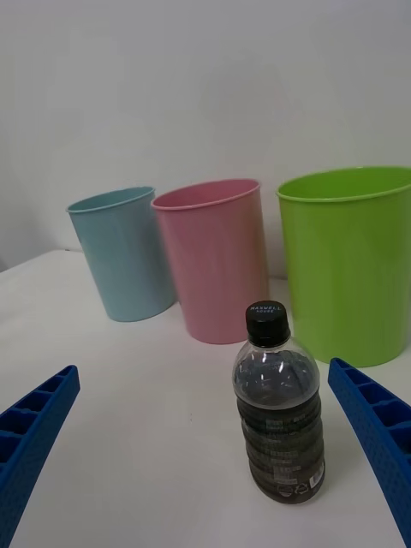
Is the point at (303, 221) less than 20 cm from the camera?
no
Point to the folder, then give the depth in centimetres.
not in frame
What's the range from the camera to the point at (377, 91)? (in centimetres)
46.0
